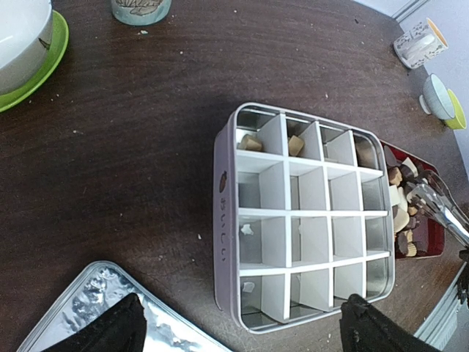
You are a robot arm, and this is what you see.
the red tray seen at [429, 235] approach-axis distance ahead of gripper ... 0.222 m
lateral gap from the fingertips to the red tray ... 0.337 m to the right
